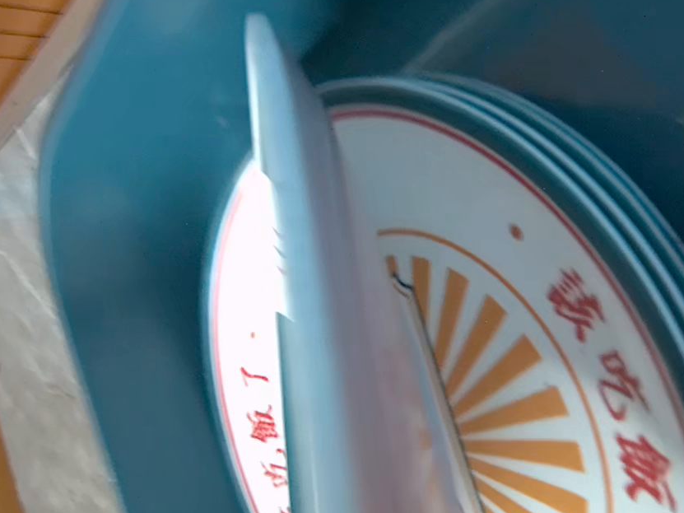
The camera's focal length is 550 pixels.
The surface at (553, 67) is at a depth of 131 mm.
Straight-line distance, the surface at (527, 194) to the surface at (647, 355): 36 mm.
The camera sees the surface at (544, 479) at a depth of 125 mm.
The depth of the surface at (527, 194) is 107 mm.
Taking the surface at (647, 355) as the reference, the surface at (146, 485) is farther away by 117 mm.
